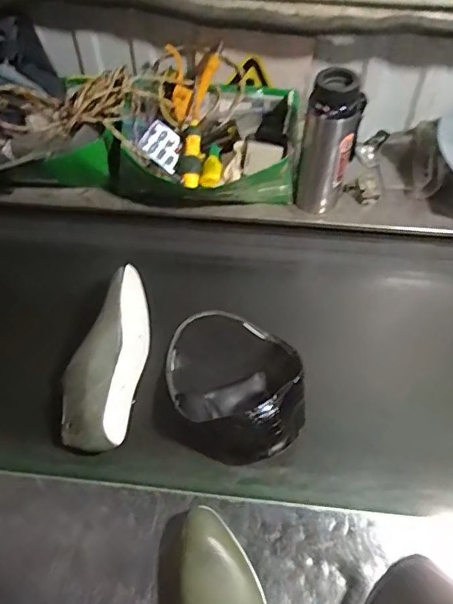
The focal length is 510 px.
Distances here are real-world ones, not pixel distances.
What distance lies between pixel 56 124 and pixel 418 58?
657mm

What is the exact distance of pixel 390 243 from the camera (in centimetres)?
95.5

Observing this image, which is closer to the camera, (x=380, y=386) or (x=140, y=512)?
(x=140, y=512)

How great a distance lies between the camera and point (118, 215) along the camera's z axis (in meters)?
0.98

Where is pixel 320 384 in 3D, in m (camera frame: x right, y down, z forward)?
(0.187, 0.164, 1.020)

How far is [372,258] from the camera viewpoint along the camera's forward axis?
968 millimetres

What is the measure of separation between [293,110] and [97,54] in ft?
1.24

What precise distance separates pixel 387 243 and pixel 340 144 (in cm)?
23.2

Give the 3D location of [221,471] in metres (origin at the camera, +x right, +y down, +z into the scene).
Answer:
(-0.007, 0.213, 0.637)

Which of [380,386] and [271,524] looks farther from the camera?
[380,386]

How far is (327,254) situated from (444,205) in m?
0.22

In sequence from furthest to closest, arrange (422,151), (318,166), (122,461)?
(422,151), (318,166), (122,461)

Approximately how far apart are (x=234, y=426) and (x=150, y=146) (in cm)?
54.3

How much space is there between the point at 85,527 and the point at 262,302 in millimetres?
547

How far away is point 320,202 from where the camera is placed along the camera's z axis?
914 millimetres

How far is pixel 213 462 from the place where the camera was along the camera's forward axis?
63.7 centimetres

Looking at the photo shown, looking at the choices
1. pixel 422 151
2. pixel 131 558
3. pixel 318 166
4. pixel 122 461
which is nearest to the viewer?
pixel 131 558

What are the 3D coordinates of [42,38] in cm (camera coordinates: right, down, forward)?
(-33.8, -48.2, 93.5)

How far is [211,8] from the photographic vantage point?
829 mm

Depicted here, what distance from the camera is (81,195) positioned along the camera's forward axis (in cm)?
103.1

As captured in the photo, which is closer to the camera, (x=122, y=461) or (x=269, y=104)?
(x=122, y=461)

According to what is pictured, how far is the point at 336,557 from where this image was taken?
1.843ft

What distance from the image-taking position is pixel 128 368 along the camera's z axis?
2.273 ft
